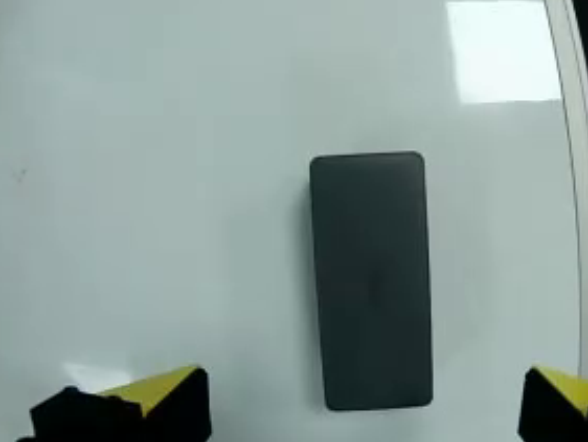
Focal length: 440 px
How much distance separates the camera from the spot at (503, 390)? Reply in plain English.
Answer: Estimated at 200 millimeters.
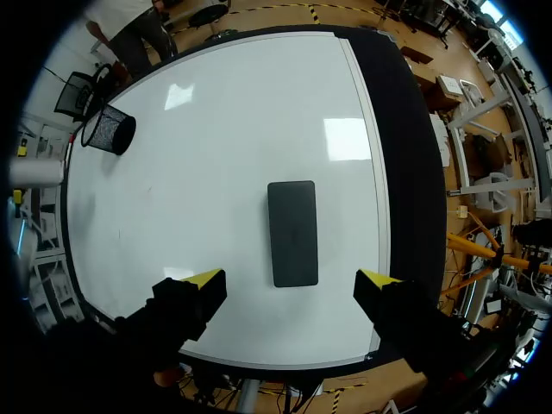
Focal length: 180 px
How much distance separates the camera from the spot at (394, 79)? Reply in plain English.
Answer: Estimated at 209 millimeters.
